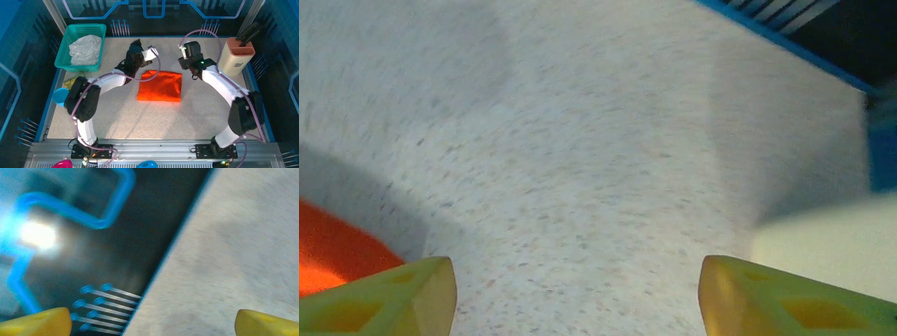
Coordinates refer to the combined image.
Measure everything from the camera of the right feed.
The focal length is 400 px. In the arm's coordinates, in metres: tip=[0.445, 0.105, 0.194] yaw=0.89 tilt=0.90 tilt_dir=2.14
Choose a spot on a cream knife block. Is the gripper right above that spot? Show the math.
Cream knife block: pixel (826, 237)
Spot straight below the gripper: (469, 285)
Error right in the picture ≈ 0.232 m
Error up in the picture ≈ 0.028 m
Picture right, in the arm's axes = (cos(yaw), sin(yaw)) = (cos(0.89), sin(0.89)) = (0.629, 0.777)
Picture up, in the arm's axes = (-sin(yaw), cos(yaw)) = (-0.777, 0.629)
Move = error right × picture right + error up × picture up = 0.232 × (0.629, 0.777) + 0.028 × (-0.777, 0.629) = (0.124, 0.198) m
Goal = tip + move = (0.445, 0.105) + (0.124, 0.198) = (0.569, 0.303) m
Length of the move = √(0.124² + 0.198²) = 0.234 m
Lined up (within 0.02 m)? 0.234 ≥ 0.02, so no
